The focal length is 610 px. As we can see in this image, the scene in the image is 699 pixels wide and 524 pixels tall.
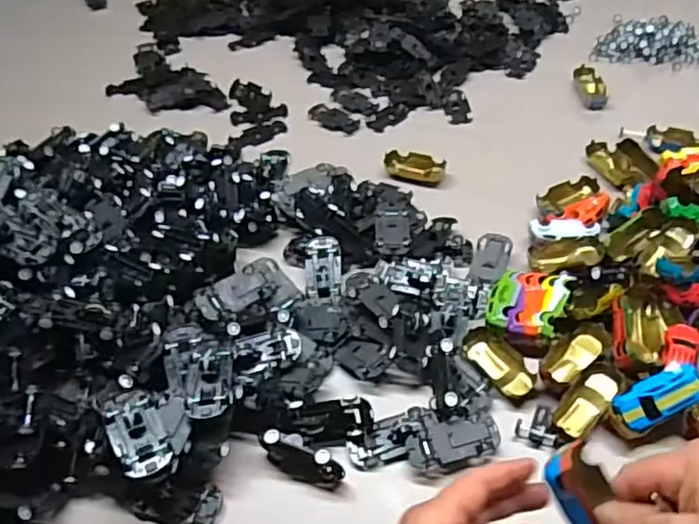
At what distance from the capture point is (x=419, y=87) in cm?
73.1

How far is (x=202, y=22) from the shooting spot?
0.887 m

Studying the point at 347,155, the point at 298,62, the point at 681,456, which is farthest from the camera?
the point at 298,62

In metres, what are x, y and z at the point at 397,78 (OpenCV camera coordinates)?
(0.061, -0.225, 0.756)

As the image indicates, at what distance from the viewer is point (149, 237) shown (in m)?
0.532

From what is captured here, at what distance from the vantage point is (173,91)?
0.766 m

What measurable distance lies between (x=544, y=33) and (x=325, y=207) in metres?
0.436

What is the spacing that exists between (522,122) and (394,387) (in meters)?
0.362

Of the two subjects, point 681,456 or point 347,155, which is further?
point 347,155

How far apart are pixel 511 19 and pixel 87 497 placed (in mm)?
729

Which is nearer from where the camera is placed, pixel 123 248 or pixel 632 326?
pixel 632 326

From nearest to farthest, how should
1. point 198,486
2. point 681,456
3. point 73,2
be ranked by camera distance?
point 681,456
point 198,486
point 73,2

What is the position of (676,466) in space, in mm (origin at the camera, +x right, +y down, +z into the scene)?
(169, 106, 298)

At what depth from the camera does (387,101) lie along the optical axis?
2.377 ft

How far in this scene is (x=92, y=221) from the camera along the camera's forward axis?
555 millimetres

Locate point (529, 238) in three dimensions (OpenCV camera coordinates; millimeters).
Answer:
(163, -21, 539)

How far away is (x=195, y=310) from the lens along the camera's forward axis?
52.3 cm

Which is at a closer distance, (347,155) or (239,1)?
(347,155)

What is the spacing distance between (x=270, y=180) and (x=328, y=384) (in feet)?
0.809

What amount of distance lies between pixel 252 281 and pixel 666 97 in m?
0.520

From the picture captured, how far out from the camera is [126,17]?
3.116 ft

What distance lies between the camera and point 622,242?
0.532 m

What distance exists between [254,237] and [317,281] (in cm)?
9.6
